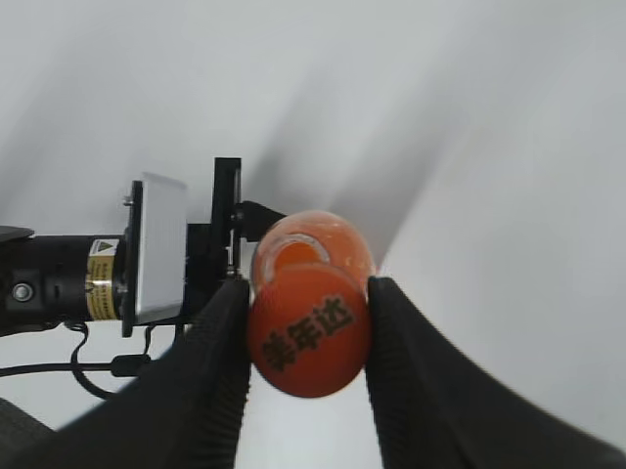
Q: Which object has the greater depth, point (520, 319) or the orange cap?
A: Point (520, 319).
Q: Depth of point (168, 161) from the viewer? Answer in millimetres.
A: 451 millimetres.
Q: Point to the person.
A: I don't see a person.
